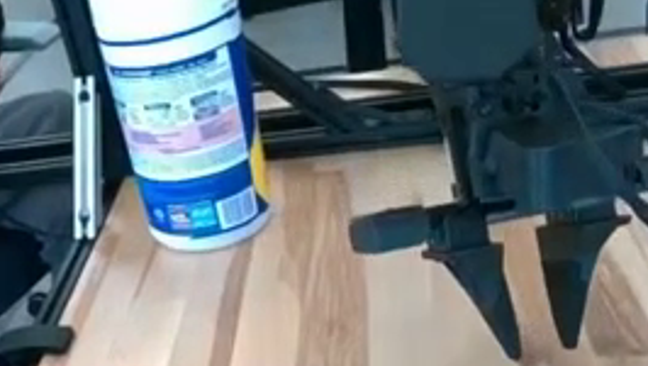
depth at the spot at 291,269: 60.5 cm
Euclidean distance the spot at 390,335 to the spot at 622,233: 18.8 cm
distance from camera to the spot at 622,233: 60.3 cm
true distance the spot at 315,203 to the spot at 352,269: 10.2 cm
sensor-to-spot at 390,335 distance: 53.0 cm
